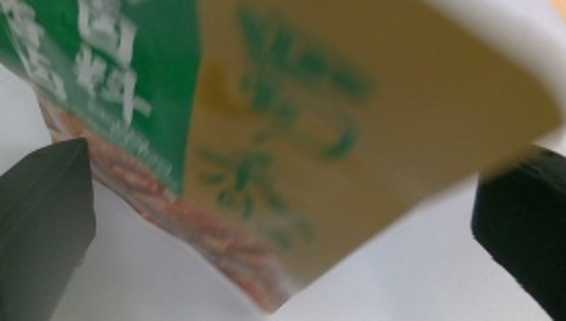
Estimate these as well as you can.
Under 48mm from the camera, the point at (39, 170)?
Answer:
no
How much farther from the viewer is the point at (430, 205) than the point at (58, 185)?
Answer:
approx. 214mm
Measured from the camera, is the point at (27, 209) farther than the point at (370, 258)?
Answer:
no
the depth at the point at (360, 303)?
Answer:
approx. 263mm
